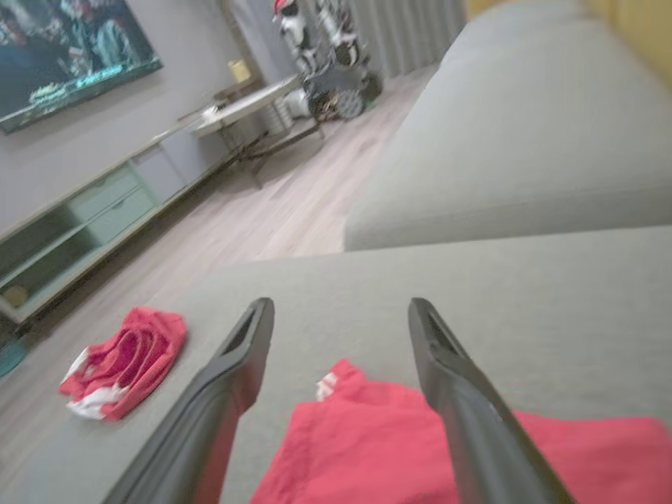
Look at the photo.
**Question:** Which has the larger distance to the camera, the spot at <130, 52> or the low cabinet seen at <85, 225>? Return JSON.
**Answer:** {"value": "spot at <130, 52>"}

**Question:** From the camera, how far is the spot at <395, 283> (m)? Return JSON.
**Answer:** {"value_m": 0.38}

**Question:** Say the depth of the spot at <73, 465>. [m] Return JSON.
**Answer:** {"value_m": 0.36}

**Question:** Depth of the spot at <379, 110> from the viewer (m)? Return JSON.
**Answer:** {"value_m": 2.68}

